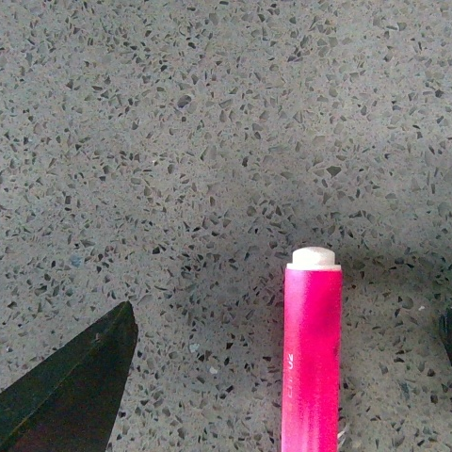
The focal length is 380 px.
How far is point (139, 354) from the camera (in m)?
0.116
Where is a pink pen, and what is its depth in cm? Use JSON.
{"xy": [313, 378], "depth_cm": 9.5}
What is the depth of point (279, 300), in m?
0.111
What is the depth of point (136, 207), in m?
0.118
